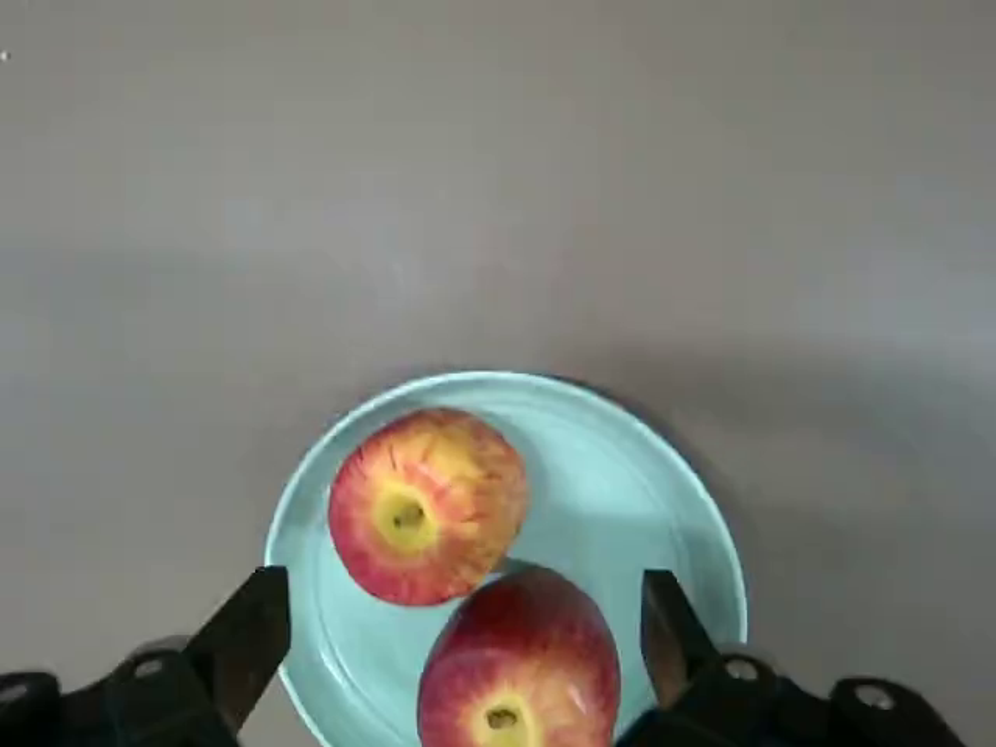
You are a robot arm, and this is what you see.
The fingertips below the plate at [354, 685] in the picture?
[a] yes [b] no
b
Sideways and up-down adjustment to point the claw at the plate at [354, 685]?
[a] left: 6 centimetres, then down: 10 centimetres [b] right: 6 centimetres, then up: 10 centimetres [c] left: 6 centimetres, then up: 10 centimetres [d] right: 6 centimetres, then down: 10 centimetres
a
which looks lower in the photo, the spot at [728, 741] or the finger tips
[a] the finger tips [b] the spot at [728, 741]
b
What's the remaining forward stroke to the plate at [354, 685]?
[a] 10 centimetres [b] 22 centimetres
a
